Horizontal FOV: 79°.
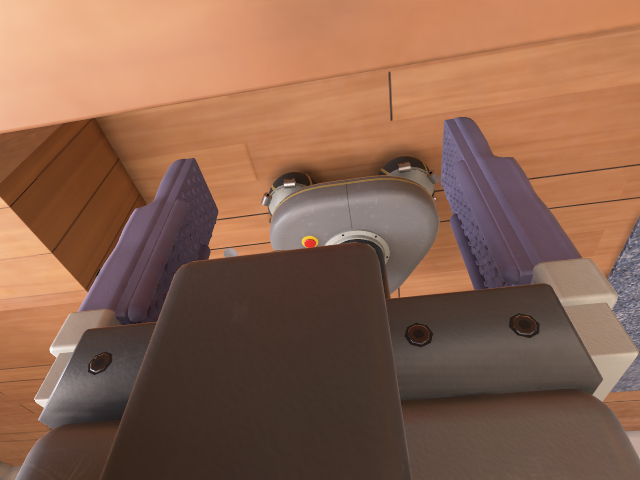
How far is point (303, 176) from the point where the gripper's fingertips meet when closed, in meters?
1.031

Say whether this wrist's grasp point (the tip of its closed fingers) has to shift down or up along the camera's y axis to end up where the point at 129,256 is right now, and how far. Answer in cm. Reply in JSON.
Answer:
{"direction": "down", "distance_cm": 3.3}

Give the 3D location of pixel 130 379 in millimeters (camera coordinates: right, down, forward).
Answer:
(-35, 26, 71)

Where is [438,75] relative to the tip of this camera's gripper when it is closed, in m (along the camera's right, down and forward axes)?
(0.318, -0.414, 0.884)

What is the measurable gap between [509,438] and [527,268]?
4.5 cm

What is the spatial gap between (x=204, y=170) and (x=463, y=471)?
1.284 metres

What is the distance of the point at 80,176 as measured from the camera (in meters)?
1.036

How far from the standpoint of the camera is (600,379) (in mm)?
58

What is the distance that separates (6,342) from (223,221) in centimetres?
147.4

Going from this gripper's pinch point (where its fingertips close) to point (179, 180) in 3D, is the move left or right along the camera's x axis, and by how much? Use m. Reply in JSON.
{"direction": "left", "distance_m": 0.051}

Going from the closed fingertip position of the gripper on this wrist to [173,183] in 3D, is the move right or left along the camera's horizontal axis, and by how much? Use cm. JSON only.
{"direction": "left", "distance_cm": 5.3}

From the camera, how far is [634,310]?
1728 mm

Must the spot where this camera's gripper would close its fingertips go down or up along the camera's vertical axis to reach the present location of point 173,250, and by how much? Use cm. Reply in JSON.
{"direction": "down", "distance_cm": 3.2}

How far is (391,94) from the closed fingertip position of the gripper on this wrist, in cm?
101.4

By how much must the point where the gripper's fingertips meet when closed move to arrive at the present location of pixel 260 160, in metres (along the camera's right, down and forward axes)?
(-0.188, -0.223, 1.066)

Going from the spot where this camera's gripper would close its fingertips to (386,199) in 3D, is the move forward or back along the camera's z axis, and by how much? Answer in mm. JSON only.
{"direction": "forward", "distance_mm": 849}

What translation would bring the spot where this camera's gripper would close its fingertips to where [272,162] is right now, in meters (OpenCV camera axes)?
(-0.151, -0.217, 1.071)

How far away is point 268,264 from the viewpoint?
0.184 feet

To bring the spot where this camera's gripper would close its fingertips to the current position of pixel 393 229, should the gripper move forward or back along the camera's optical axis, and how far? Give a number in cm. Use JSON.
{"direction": "forward", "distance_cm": 91.8}

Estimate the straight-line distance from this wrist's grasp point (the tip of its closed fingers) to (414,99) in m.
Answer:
1.034
